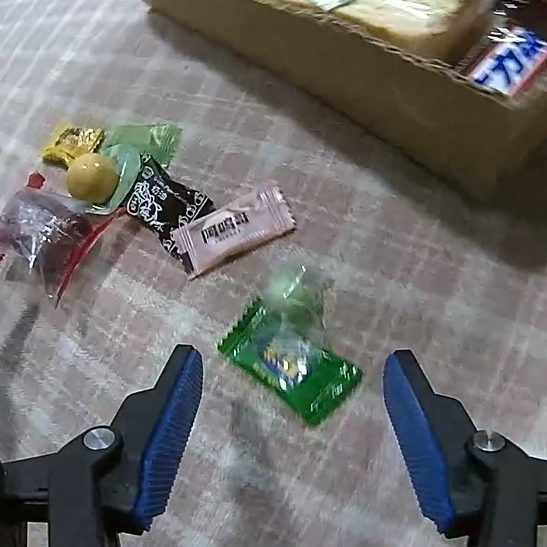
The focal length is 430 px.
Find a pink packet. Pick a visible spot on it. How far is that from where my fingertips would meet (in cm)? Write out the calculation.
Where the fingertips would meet: pixel (291, 366), depth ≈ 12.9 cm
Pink packet: pixel (234, 230), depth ≈ 16.6 cm
Forward = object depth - fingertip depth = 16.6 - 12.9 = 3.7 cm
Right of the fingertips ≈ -2.2 cm
Down from the fingertips ≈ -4.4 cm
Distance = √(forward² + right² + down²) = √(3.7² + (-2.2)² + (-4.4)²) = 6.2 cm
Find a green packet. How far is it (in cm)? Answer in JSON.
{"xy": [293, 365], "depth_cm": 14.3}
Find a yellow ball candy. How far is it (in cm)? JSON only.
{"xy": [90, 177], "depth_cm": 18.5}
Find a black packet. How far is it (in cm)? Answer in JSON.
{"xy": [164, 202], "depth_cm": 17.6}
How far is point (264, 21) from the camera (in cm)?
13.7
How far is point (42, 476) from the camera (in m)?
0.07
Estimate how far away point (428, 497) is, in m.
0.07
